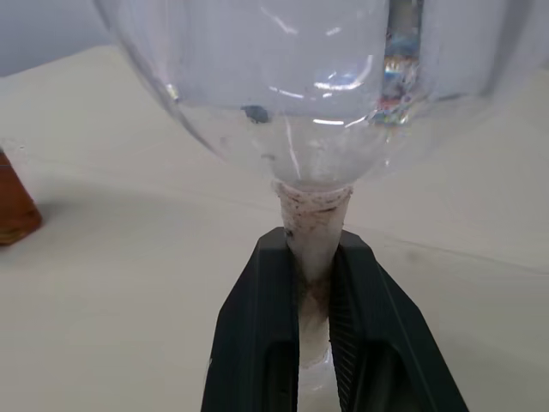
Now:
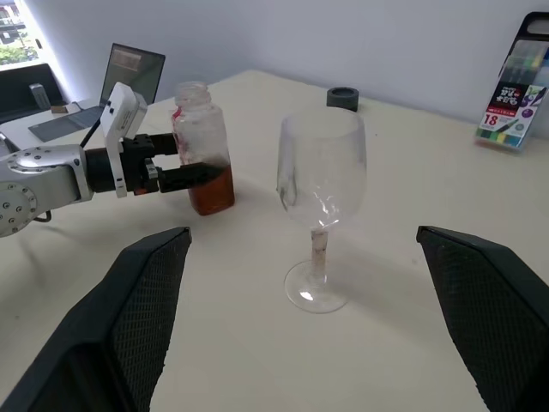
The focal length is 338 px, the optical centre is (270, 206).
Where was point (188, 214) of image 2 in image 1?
out of view
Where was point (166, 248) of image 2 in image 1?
on the gripper
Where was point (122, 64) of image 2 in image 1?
out of view
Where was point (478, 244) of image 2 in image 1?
on the gripper
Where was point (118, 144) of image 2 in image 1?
out of view
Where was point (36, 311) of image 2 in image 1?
out of view
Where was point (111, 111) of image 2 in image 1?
out of view
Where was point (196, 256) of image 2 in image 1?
out of view
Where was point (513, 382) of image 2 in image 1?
on the gripper
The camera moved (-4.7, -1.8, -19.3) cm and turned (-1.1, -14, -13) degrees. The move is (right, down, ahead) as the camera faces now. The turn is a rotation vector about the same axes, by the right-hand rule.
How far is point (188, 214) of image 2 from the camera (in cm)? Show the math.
Same point in image 1: out of view, so can't triangulate
Depth: about 42.9 cm
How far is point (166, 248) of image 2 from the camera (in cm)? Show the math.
Same point in image 1: it moves with the camera, so can't triangulate
Depth: about 8.3 cm
